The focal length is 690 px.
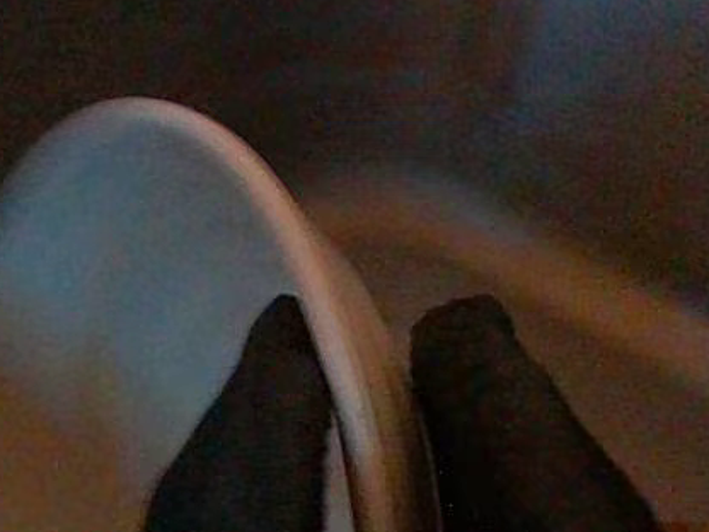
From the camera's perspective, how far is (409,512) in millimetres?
74

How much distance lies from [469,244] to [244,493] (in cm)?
30.7

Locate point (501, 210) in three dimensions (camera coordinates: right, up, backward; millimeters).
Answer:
(75, 28, -352)

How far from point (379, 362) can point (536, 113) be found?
264 mm

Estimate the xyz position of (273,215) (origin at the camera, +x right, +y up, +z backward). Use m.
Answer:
(-0.011, 0.007, -0.089)

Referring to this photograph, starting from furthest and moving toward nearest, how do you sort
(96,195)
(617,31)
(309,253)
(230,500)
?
1. (617,31)
2. (96,195)
3. (309,253)
4. (230,500)

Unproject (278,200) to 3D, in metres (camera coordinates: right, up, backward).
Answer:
(-0.010, 0.009, -0.091)

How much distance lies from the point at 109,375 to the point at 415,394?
105 millimetres

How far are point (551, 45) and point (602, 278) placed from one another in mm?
119

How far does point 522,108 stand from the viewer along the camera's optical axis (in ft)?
1.051

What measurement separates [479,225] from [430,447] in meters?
0.290

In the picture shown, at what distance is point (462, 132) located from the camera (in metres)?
0.336

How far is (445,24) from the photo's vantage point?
30.2 centimetres

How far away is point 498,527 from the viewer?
0.199 ft

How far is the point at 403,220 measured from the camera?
14.10 inches

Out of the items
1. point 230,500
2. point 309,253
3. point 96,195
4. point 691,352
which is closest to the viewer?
point 230,500

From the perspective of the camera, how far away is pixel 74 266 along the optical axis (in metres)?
0.159

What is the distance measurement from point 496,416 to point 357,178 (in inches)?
11.33

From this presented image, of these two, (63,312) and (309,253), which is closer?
(309,253)

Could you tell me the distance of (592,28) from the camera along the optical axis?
29.1 centimetres

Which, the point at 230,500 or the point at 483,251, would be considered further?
the point at 483,251

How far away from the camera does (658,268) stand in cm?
33.4

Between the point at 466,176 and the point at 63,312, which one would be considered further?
the point at 466,176
